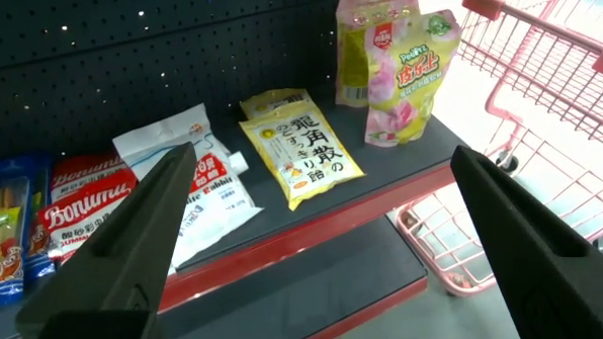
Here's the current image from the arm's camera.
Point to any snack bags, then give the depth in inches. [302, 149], 21 inches
What's the distance from my viewpoint to point [5, 202]? Measure in inches. Round it. Roughly 18 inches.
Check whether the camera can see a can. no
